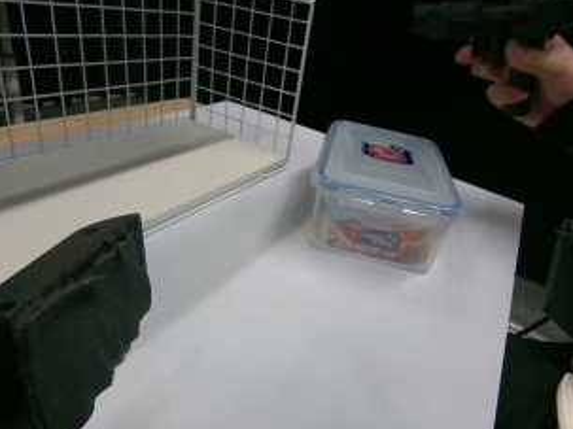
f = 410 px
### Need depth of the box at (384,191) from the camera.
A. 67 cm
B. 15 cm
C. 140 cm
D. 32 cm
D.

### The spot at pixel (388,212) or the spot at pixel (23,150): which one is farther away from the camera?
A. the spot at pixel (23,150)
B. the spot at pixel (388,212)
A.

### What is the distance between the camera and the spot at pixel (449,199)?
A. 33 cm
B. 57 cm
A.

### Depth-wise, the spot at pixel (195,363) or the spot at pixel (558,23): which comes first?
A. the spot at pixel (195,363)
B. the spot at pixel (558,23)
A.

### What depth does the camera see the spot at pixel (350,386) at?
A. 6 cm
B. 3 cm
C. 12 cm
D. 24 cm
D.

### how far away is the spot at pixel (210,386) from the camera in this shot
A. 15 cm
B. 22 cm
B.

